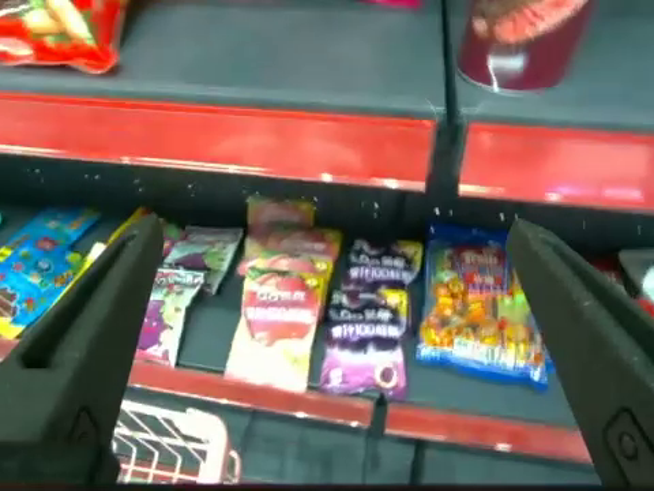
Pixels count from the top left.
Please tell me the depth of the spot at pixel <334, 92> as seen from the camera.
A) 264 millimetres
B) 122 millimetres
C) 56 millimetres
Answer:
A
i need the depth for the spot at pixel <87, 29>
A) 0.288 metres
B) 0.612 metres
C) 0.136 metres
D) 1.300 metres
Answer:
A
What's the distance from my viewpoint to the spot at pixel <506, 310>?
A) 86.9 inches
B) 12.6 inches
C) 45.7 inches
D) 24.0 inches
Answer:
D
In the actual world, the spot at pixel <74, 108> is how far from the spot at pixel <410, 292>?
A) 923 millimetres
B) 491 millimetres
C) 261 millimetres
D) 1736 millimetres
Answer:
B
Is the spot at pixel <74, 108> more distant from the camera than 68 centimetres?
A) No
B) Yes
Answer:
A
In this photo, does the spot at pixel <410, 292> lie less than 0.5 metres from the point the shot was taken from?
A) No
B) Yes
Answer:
A
